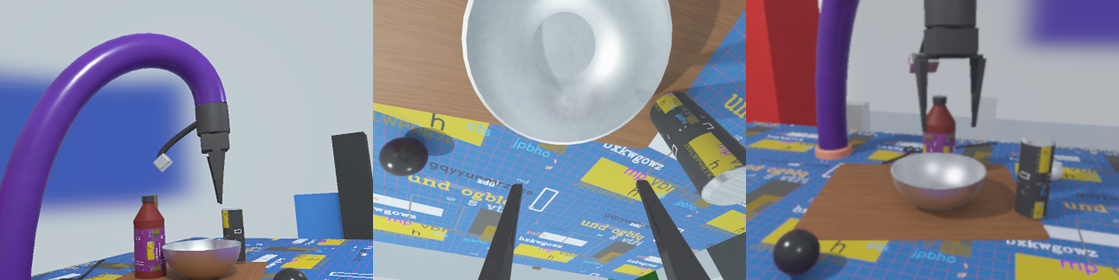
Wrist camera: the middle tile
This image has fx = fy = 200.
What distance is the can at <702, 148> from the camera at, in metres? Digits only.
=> 0.184
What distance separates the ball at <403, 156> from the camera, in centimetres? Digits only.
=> 25.8
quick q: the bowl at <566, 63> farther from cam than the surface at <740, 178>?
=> yep
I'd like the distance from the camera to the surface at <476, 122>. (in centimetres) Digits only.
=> 28.0
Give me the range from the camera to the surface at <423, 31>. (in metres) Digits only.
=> 0.206
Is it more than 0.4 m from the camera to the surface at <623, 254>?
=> yep
